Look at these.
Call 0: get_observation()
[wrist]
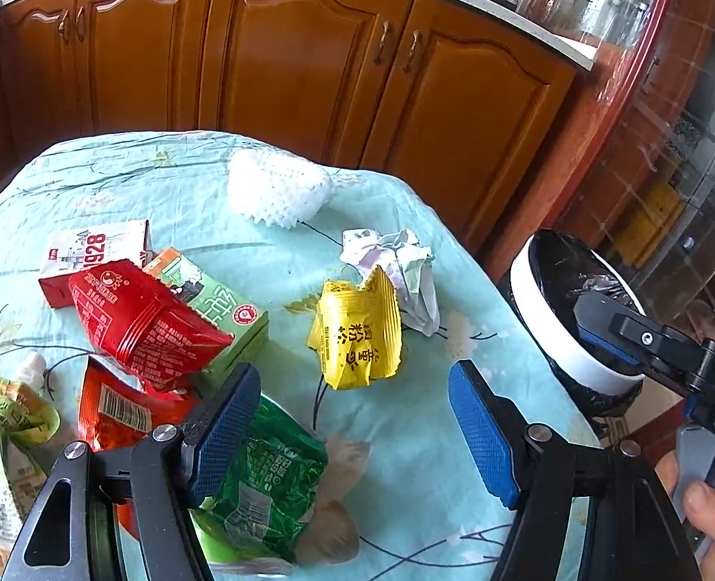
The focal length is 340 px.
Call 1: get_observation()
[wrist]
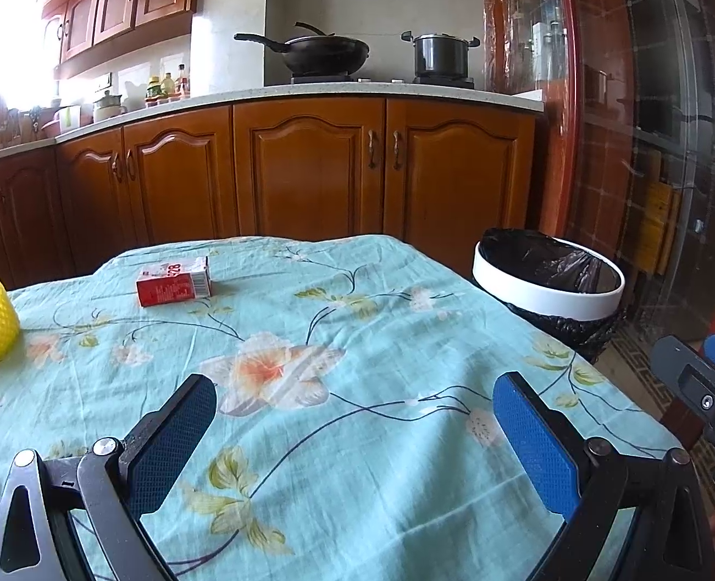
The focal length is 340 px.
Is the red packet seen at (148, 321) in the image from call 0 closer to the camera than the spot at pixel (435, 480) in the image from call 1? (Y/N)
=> Y.
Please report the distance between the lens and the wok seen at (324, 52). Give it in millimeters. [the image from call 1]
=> About 914 millimeters.
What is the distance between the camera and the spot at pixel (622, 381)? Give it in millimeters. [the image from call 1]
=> About 831 millimeters.
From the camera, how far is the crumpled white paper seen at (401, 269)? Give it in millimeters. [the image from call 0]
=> About 206 millimeters.
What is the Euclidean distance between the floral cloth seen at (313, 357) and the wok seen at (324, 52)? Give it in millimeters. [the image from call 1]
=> About 1063 millimeters.
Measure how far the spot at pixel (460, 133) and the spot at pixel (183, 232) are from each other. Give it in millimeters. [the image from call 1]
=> About 934 millimeters.
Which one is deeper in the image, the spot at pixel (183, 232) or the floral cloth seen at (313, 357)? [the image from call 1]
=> The spot at pixel (183, 232).
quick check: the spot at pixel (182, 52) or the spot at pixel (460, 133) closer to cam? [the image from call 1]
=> The spot at pixel (460, 133).
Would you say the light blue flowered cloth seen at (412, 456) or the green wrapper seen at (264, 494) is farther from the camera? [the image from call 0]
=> The light blue flowered cloth.
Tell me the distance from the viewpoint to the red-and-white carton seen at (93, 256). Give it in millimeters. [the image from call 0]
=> About 175 millimeters.
